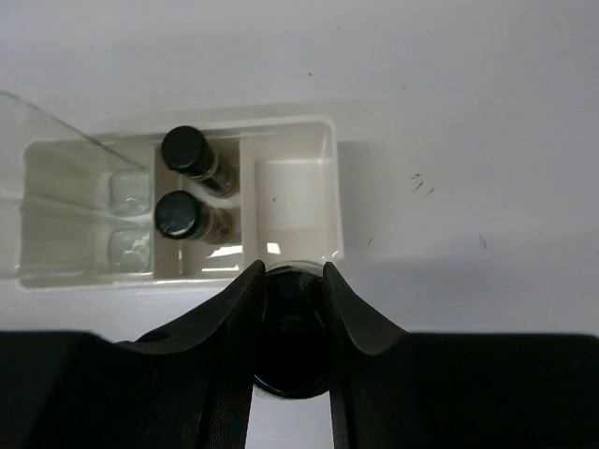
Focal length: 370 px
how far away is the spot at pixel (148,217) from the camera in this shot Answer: 414 mm.
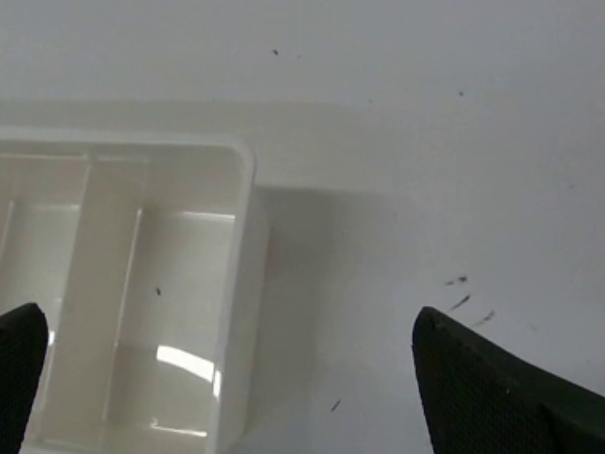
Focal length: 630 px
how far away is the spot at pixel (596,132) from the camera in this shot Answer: 329 mm.
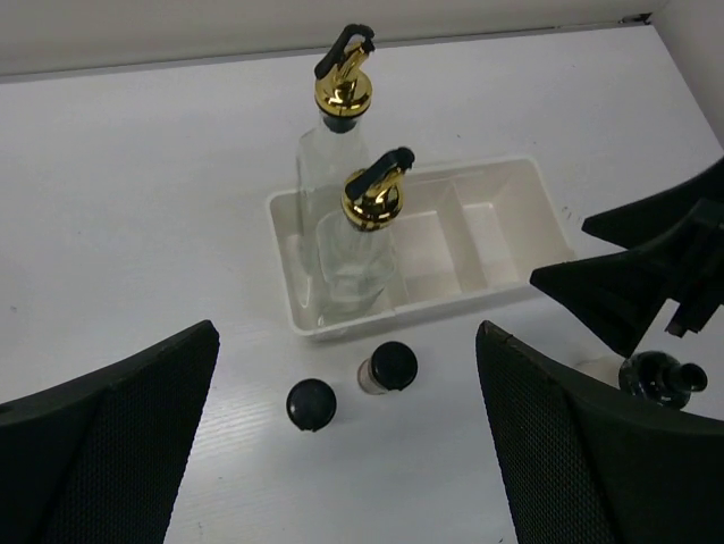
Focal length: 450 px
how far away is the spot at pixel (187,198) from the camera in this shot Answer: 510 mm.
